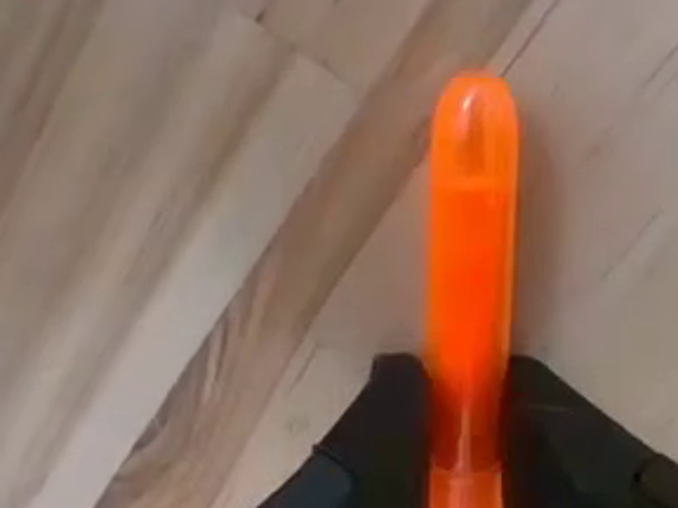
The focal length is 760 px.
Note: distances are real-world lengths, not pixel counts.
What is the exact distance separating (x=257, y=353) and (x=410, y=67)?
0.035 metres

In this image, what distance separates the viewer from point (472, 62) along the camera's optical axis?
7.1cm

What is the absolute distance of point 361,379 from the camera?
87mm

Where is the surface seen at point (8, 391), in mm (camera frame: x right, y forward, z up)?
(-37, 88, -15)

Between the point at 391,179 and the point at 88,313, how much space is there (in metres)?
0.036

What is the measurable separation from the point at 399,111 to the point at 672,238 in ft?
0.105

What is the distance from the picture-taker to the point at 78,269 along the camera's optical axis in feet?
0.267

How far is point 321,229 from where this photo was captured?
0.259 feet

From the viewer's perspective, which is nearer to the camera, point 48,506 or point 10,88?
point 10,88

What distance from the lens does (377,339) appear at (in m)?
0.084

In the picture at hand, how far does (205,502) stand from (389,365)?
0.029 metres

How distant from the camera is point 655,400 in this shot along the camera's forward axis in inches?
3.39

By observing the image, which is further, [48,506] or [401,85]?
[48,506]

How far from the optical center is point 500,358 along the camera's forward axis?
84mm

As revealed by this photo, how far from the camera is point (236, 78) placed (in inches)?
2.87

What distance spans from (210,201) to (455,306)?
0.091ft

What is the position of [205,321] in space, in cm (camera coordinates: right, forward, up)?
(-1.4, 8.4, -0.7)

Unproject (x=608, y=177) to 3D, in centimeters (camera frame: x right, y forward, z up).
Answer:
(2.7, 7.5, 0.8)

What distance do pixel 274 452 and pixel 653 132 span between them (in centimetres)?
5.5

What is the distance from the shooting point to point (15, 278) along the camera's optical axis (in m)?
0.082
